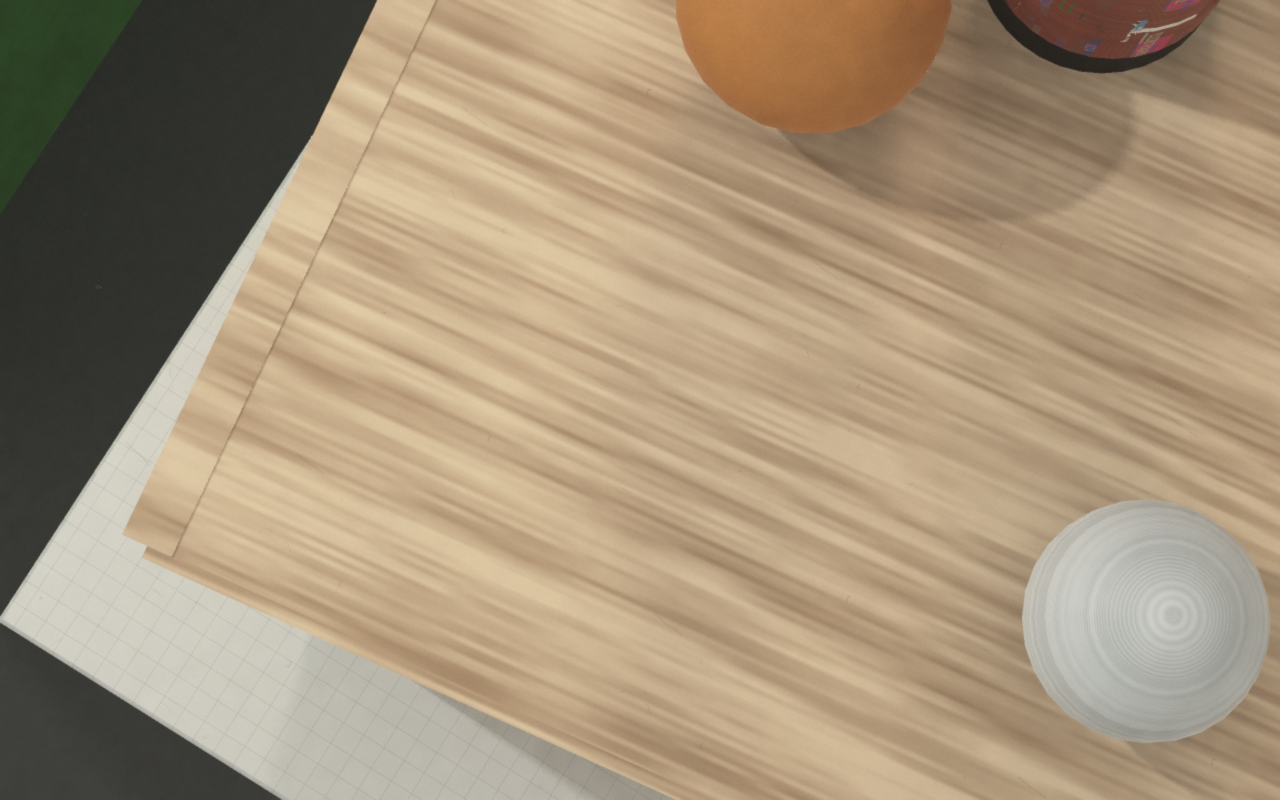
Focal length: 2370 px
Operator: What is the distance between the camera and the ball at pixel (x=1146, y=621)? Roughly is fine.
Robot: 58 centimetres.
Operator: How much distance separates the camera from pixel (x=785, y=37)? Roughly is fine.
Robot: 60 centimetres.
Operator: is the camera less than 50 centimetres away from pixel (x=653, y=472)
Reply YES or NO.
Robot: NO.
